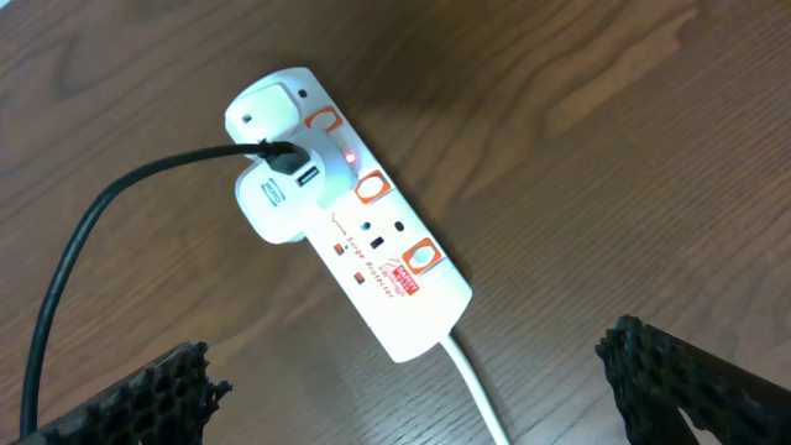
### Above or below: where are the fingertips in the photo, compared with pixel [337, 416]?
The fingertips appear above pixel [337, 416] in the photo.

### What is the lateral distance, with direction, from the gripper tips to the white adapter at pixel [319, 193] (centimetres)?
Roughly 4.2 centimetres to the left for the white adapter at pixel [319, 193].

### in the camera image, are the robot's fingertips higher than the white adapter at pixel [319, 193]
No.

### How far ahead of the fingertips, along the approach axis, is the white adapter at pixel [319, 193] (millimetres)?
The white adapter at pixel [319, 193] is 141 millimetres ahead.

